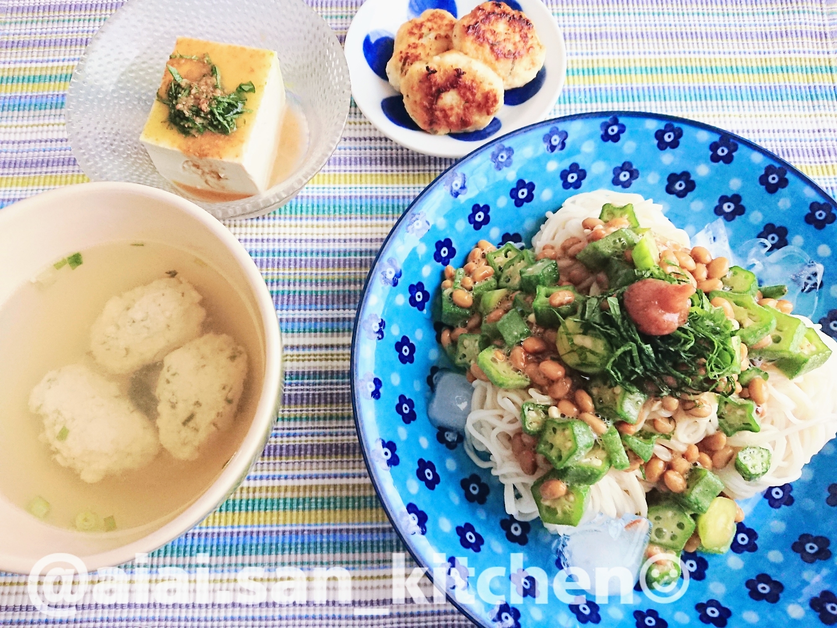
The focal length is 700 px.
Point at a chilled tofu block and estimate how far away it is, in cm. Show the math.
Location: (216, 119)
Opposite edges: (208, 189), (227, 43)
Span in the image = sqrt((227 - 208)^2 + (189 - 43)^2) = 147 px
Physical span ≈ 7.0 cm
Distance = focal length * physical span / span in the image = 700 * 7.0 / 147 = 33.3 cm
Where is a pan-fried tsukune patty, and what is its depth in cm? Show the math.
Location: (451, 93)
Opposite edges: (401, 91), (502, 95)
Span in the image = sqrt((502 - 401)^2 + (95 - 91)^2) = 101 px
Physical span ≈ 5.2 cm
Distance = focal length * physical span / span in the image = 700 * 5.2 / 101 = 36.0 cm
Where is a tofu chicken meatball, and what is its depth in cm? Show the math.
Location: (198, 392)
Opposite edges: (171, 454), (225, 335)
Span in the image = sqrt((225 - 171)^2 + (454 - 335)^2) = 131 px
Physical span ≈ 5.1 cm
Distance = focal length * physical span / span in the image = 700 * 5.1 / 131 = 27.3 cm
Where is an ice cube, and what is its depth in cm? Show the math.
Location: (606, 549)
Opposite edges: (558, 556), (647, 542)
Span in the image = sqrt((647 - 558)^2 + (556 - 542)^2) = 90 px
Physical span ≈ 3.9 cm
Distance = focal length * physical span / span in the image = 700 * 3.9 / 90 = 30.3 cm
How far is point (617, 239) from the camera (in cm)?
31.6
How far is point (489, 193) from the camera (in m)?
0.34
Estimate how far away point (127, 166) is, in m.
0.35
